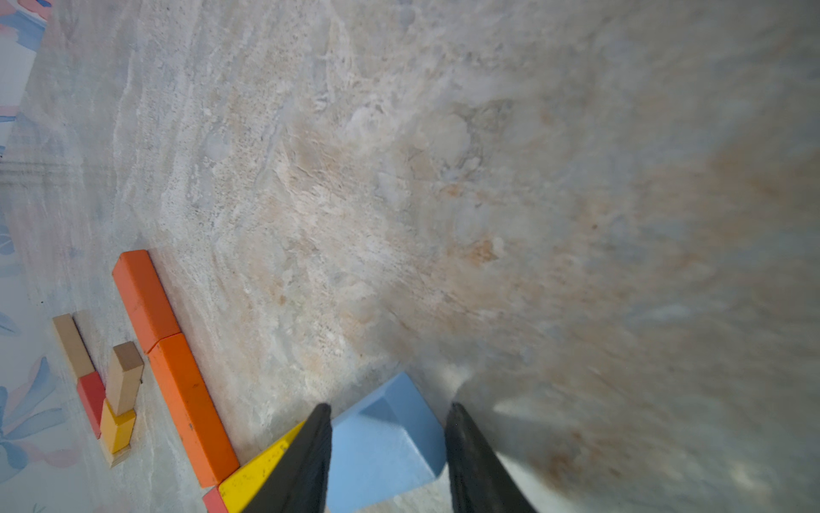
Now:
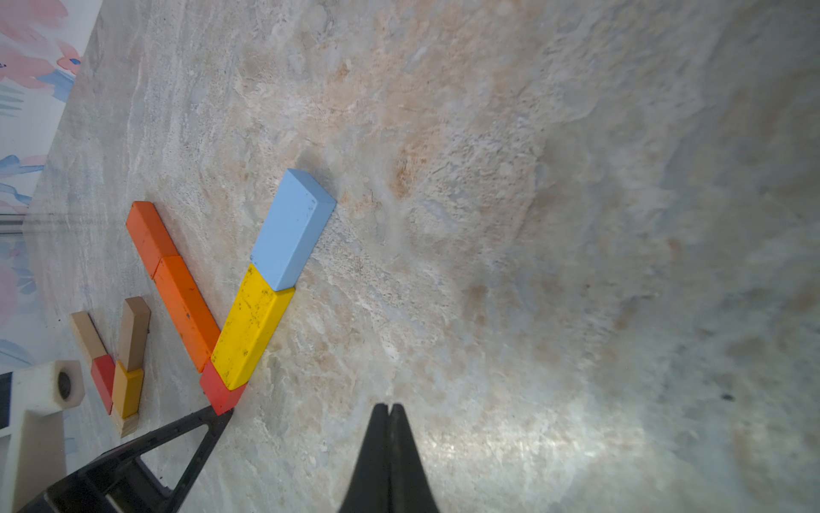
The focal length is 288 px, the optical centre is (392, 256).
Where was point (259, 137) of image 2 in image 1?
[309, 262]
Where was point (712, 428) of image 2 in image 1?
out of view
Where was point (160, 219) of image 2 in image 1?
[157, 276]
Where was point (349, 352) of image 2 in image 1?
out of view
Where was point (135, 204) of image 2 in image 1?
[124, 255]
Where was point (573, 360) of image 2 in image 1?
out of view
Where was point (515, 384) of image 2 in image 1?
out of view
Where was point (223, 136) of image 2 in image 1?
[251, 227]
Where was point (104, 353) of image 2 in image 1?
[91, 369]
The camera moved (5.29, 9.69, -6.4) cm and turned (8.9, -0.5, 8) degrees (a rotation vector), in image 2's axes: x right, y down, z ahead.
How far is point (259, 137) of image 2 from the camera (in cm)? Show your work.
Same point in image 1: (309, 262)
Lens distortion: small, but non-square pixels can throw off triangulation
Estimated depth ≈ 18.4 cm
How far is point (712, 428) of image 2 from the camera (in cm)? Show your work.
Same point in image 1: out of view, so can't triangulate
Estimated depth ≈ 9.2 cm
